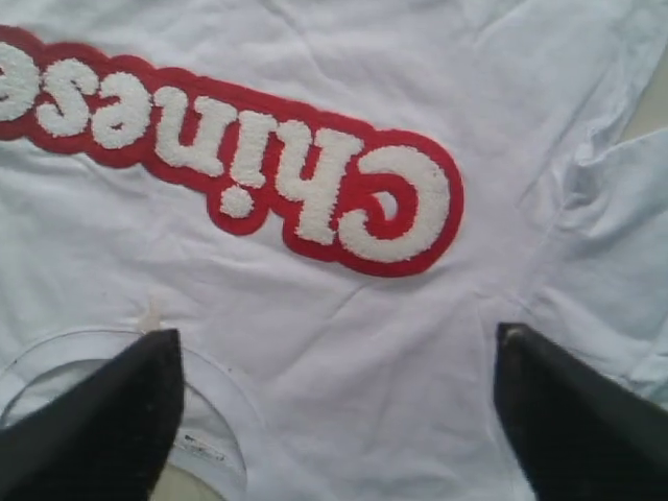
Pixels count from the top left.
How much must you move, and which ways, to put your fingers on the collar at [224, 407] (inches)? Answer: 2.7 in to the left, 5.8 in down and 6.4 in forward.
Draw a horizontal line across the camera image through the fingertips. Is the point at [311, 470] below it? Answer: Yes.
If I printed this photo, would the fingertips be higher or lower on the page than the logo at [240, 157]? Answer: Lower.
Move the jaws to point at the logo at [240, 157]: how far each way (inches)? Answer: 2.2 in to the left and 0.1 in up.
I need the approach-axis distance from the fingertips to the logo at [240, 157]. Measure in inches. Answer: 7.9 in.
